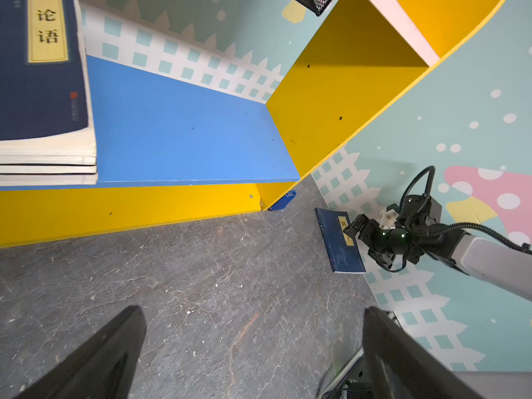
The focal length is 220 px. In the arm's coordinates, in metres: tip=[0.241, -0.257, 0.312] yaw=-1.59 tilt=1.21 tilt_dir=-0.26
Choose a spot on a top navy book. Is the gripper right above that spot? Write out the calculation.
Top navy book: pixel (6, 86)
Spot straight below the gripper: (129, 362)
Offset right in the image: about -0.174 m
Offset up in the image: about 0.156 m
Image right, in the arm's axes = (cos(yaw), sin(yaw)) = (cos(-1.59), sin(-1.59)) = (-0.019, -1.000)
Image up, in the arm's axes = (-sin(yaw), cos(yaw)) = (1.000, -0.019)
Move = offset right * image right + offset up * image up = -0.174 * (-0.019, -1.000) + 0.156 * (1.000, -0.019) = (0.159, 0.171) m
New position = tip + move = (0.241, -0.257) + (0.159, 0.171) = (0.400, -0.086) m
Distance to move = sqrt(0.159^2 + 0.171^2) = 0.233 m
Lined up (within 0.02 m)? 0.233 >= 0.02, so no
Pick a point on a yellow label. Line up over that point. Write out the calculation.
Yellow label: pixel (46, 18)
Spot straight below the gripper: (129, 362)
Offset right in the image: about -0.186 m
Offset up in the image: about 0.239 m
Image right, in the arm's axes = (cos(yaw), sin(yaw)) = (cos(-1.59), sin(-1.59)) = (-0.019, -1.000)
Image up, in the arm's axes = (-sin(yaw), cos(yaw)) = (1.000, -0.019)
Move = offset right * image right + offset up * image up = -0.186 * (-0.019, -1.000) + 0.239 * (1.000, -0.019) = (0.243, 0.181) m
New position = tip + move = (0.241, -0.257) + (0.243, 0.181) = (0.484, -0.076) m
Distance to move = sqrt(0.243^2 + 0.181^2) = 0.303 m
Lined up before moving (within 0.02 m)? 0.303 >= 0.02, so no
